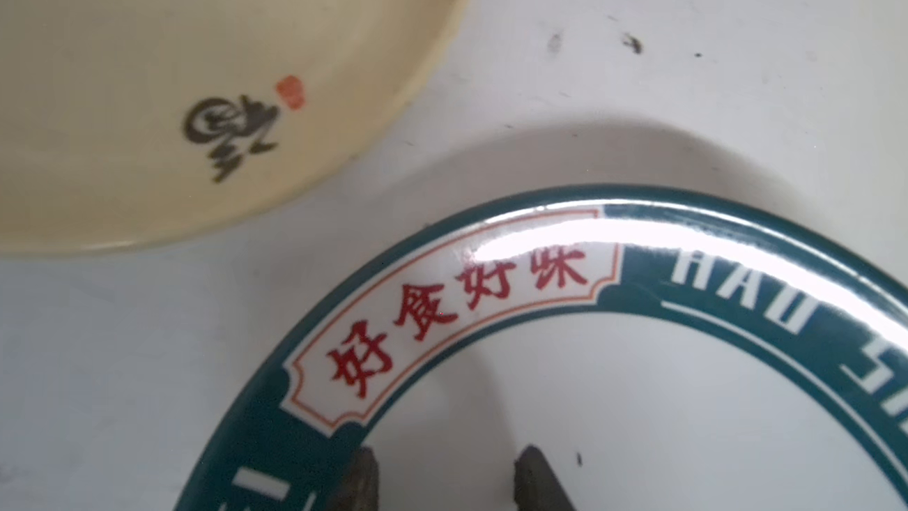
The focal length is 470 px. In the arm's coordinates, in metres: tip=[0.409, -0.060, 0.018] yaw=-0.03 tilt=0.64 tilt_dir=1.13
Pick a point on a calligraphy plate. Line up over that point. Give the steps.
Calligraphy plate: pixel (120, 5)
Going straight down, the gripper lands at: (443, 465)
Error right in the image ~ -0.065 m
Error up in the image ~ 0.086 m
Image right, in the arm's axes = (cos(yaw), sin(yaw)) = (cos(-0.03), sin(-0.03)) = (1.000, -0.030)
Image up, in the arm's axes = (-sin(yaw), cos(yaw)) = (0.030, 1.000)
Move = error right * image right + error up * image up = -0.065 * (1.000, -0.030) + 0.086 * (0.030, 1.000) = (-0.062, 0.088) m
New position = tip + move = (0.409, -0.060) + (-0.062, 0.088) = (0.347, 0.028) m
Length of the move = sqrt((-0.062)**2 + 0.088**2) = 0.108 m
Lined up before the move (within 0.02 m)? 0.108 >= 0.02, so no
